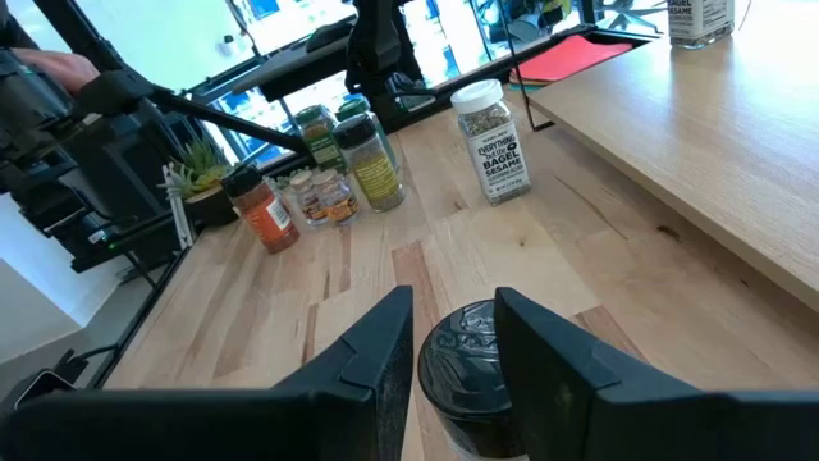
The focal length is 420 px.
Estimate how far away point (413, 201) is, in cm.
47.5
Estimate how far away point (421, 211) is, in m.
0.45
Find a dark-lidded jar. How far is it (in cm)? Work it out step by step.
Pixel: (260, 206)
Edge pixels: (234, 172), (290, 246)
Apparent span = sqrt((290 - 234)^2 + (246 - 172)^2) = 93 px
True span ≈ 10.7 cm
Depth = focal length * true span / apparent span = 420 * 10.7 / 93 = 48.3 cm
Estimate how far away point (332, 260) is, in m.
0.44
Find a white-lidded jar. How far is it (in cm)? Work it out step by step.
Pixel: (484, 115)
Edge pixels: (472, 83), (512, 197)
Apparent span = sqrt((512 - 472)^2 + (197 - 83)^2) = 121 px
True span ≈ 11.1 cm
Depth = focal length * true span / apparent span = 420 * 11.1 / 121 = 38.5 cm
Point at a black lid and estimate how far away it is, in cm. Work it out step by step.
Pixel: (353, 132)
Edge pixels: (337, 140), (372, 122)
Apparent span = sqrt((372 - 337)^2 + (140 - 122)^2) = 39 px
True span ≈ 4.2 cm
Depth = focal length * true span / apparent span = 420 * 4.2 / 39 = 45.2 cm
